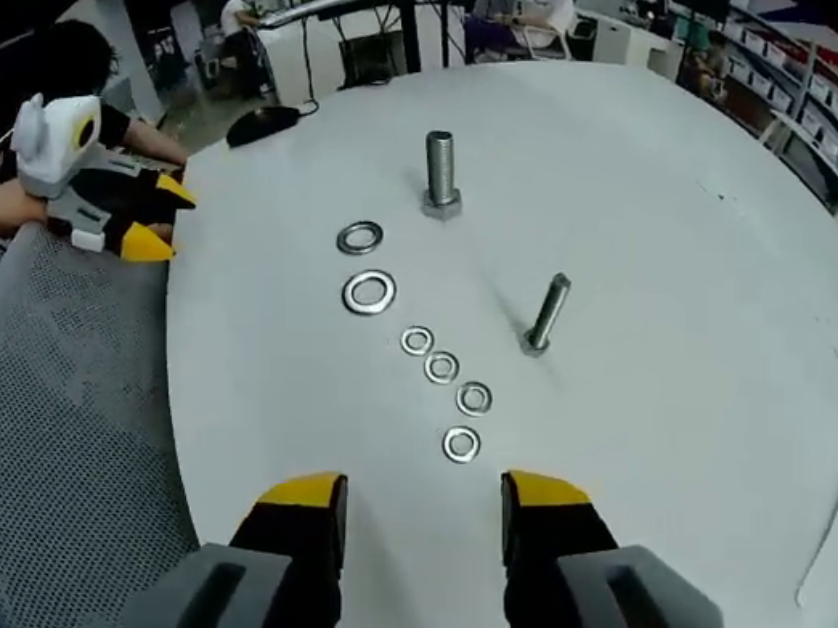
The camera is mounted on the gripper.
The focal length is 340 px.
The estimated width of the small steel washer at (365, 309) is 3.6 centimetres.
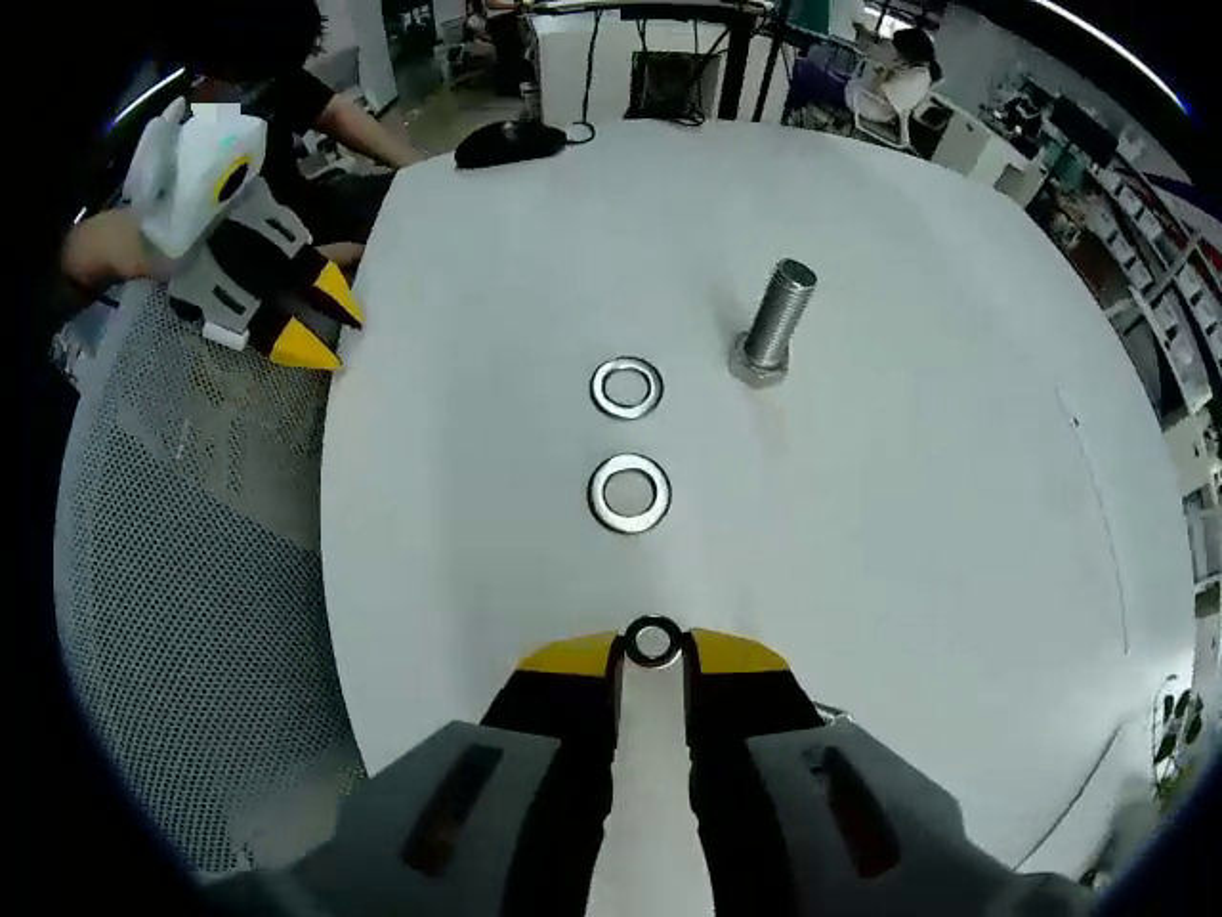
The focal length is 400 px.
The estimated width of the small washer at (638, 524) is 3.5 centimetres.
